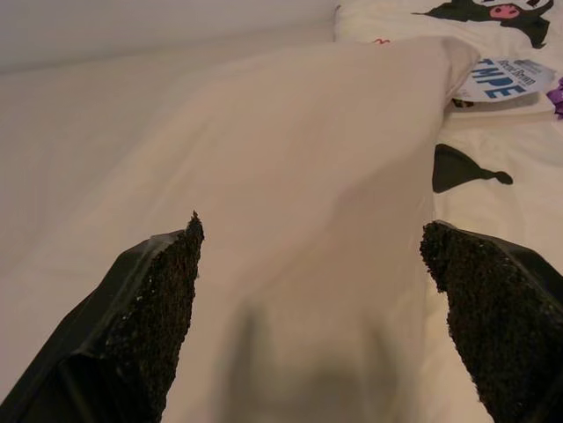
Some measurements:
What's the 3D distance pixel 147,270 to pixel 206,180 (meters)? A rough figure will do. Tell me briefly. Estimated: 0.18 meters.
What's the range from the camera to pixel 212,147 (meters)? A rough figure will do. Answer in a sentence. Pixel 212,147 sits about 0.28 meters away.
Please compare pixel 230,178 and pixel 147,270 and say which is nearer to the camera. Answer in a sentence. The closer one is pixel 147,270.
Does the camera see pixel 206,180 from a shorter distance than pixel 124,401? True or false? False
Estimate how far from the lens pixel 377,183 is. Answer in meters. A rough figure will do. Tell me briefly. Somewhere near 0.25 meters.
